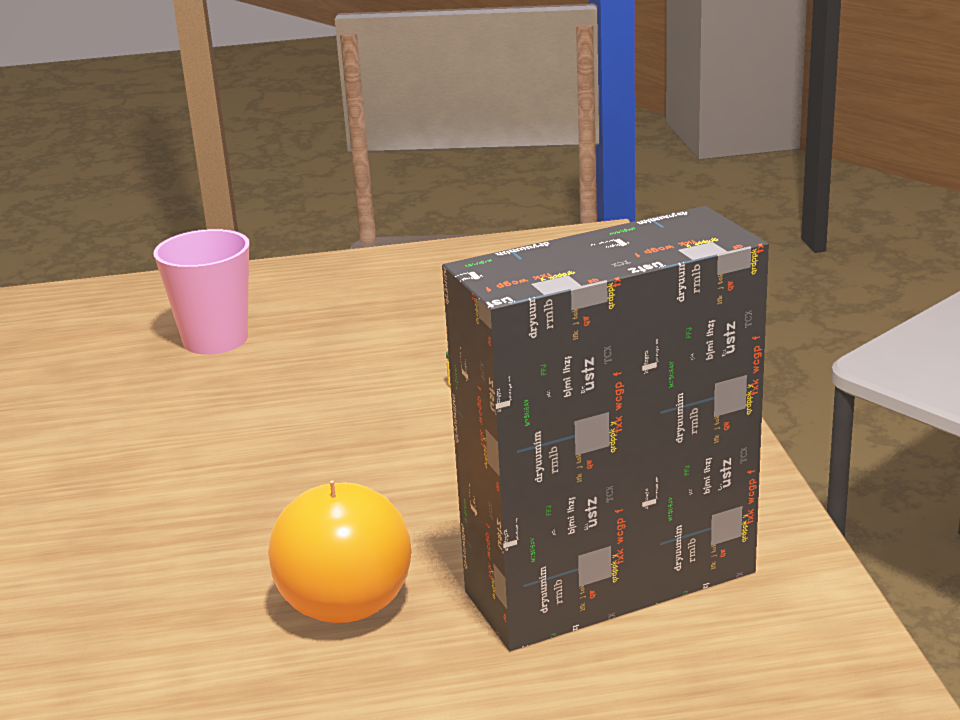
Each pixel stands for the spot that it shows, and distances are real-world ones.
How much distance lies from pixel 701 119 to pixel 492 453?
11.269ft

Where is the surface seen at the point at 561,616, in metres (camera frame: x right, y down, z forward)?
(0.046, 0.145, 0.833)

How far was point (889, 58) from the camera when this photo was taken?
3.840m

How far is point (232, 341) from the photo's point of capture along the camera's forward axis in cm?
118.4

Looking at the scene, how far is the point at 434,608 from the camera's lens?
868 millimetres

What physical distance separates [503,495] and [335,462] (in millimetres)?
267

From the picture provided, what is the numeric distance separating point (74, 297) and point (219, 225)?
1539 millimetres

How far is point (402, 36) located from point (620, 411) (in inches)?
66.16

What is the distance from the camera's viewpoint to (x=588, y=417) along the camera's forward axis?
2.567ft

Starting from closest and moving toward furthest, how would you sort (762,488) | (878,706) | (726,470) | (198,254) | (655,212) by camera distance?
(878,706) → (726,470) → (762,488) → (198,254) → (655,212)

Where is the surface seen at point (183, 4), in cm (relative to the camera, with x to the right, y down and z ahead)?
(-52.9, -63.4, 262.1)

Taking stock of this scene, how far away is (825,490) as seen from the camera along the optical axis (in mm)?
2599

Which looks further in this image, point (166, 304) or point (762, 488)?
point (166, 304)

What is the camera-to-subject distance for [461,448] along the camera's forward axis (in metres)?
0.823

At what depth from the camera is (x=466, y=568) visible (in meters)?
0.867

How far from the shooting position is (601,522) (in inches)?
32.13

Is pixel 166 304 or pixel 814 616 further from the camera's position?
pixel 166 304
